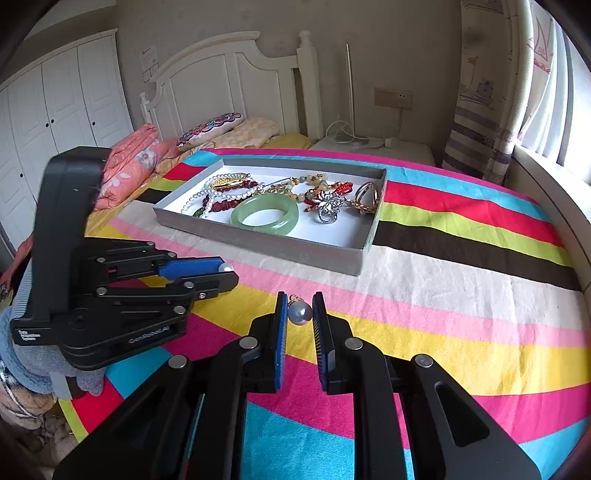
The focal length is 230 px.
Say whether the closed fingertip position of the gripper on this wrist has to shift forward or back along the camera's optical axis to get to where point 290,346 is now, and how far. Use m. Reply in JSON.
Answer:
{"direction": "forward", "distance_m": 0.023}

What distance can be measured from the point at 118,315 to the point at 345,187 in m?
0.266

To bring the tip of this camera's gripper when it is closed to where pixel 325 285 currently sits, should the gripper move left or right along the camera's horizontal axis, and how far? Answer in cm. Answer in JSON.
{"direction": "right", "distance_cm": 2.3}

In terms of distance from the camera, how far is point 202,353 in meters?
0.151

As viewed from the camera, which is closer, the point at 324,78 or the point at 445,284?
the point at 445,284

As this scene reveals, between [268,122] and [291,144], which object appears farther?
[268,122]

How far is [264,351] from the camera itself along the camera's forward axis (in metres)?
0.076

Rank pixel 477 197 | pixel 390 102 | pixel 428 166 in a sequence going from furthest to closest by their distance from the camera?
pixel 390 102, pixel 428 166, pixel 477 197

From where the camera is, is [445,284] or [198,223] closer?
[445,284]

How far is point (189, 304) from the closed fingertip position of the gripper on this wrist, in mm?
70

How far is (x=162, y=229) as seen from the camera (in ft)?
0.953

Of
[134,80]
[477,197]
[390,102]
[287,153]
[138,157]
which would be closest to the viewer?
[477,197]

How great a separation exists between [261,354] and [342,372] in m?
0.029

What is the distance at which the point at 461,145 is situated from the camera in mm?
546

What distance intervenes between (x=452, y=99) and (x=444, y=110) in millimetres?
69

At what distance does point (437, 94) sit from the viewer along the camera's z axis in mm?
689

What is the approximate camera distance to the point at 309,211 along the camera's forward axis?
0.892 ft

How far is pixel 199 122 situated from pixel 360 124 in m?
1.048

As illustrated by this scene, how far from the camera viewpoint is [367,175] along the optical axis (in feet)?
0.971

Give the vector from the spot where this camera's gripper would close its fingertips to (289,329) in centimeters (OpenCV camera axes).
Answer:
(-0.7, 2.8, 3.4)

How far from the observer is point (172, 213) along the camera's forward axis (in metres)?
0.259

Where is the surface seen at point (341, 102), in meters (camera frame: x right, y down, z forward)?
(0.212, -0.676, 0.921)

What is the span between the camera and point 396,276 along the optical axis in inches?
7.38

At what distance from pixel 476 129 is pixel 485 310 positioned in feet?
2.206

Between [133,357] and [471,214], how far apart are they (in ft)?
1.357

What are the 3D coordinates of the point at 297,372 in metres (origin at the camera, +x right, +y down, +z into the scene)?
(0.000, 0.087, 0.137)

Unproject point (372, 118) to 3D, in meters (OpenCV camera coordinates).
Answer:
(0.354, -0.589, 0.912)
